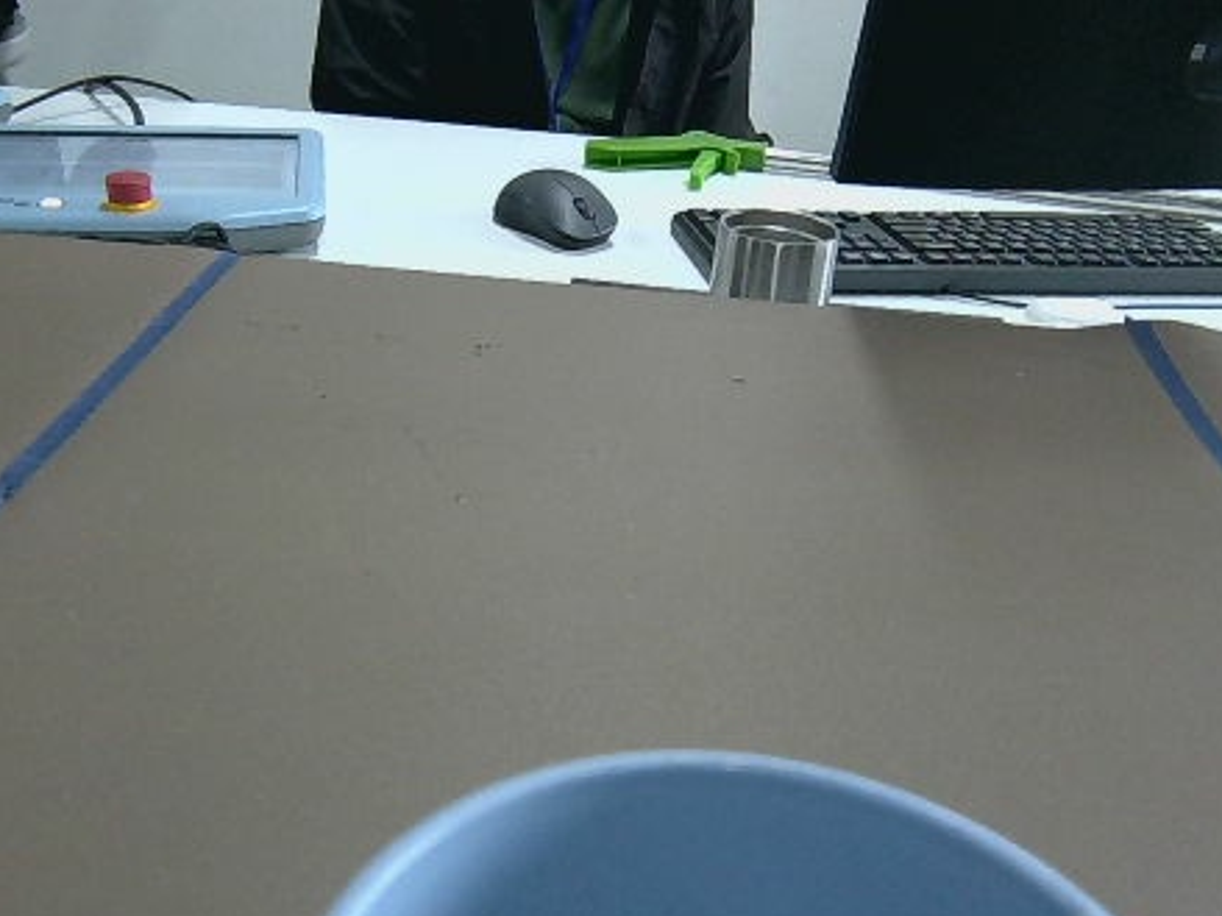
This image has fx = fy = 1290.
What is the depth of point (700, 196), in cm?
106.6
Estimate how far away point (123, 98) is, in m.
1.138
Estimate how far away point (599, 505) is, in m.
0.405
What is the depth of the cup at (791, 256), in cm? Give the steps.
Actual size ≈ 5.4 cm
Edges: (716, 250), (833, 260)
Apparent size = √((833 - 716)² + (260 - 250)²) = 117 px
Depth = focal length × actual size / apparent size = 1290 × 5.4 / 117 = 59.5 cm
